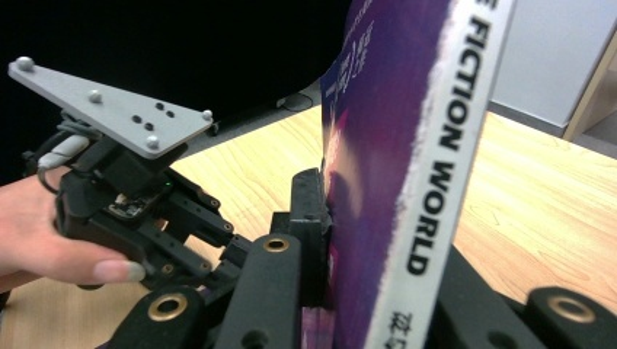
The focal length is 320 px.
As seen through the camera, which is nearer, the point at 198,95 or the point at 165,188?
the point at 165,188

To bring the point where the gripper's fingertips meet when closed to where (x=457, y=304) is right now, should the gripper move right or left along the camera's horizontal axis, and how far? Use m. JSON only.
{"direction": "right", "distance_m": 0.018}

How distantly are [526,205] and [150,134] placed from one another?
330 mm

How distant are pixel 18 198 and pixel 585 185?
18.24 inches

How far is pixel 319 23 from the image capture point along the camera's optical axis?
4.958ft

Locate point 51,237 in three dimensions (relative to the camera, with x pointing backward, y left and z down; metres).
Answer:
(-0.163, 0.133, 0.033)

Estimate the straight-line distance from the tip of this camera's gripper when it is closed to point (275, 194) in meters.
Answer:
0.246

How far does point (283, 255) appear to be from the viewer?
0.229 feet

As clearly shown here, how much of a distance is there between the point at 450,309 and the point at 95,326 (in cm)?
29.8

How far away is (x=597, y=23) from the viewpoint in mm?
1086

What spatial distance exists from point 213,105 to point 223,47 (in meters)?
0.264

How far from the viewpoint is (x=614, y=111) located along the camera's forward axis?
1.444 metres

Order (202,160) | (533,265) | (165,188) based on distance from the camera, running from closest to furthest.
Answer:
(165,188) < (533,265) < (202,160)

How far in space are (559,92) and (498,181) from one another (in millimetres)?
1270

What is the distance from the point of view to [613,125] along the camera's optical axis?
1.402 m

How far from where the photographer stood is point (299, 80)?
1643 mm

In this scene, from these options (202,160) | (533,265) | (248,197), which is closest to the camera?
(533,265)

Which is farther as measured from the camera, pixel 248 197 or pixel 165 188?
pixel 248 197

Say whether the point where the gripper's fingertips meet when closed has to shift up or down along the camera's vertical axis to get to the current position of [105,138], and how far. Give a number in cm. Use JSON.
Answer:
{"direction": "up", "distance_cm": 2.5}

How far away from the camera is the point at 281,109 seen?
1813mm

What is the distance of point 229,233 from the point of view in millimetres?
225

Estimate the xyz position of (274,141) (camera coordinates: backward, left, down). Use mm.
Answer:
(-436, 46, -45)

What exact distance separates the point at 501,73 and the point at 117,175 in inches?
65.28

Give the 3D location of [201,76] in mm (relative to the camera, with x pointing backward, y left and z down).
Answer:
(-1331, 447, -415)

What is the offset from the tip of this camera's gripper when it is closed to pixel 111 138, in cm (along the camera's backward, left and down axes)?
(-4.5, 10.7, -2.4)

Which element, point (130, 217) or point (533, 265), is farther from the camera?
point (533, 265)

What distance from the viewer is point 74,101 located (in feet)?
0.483
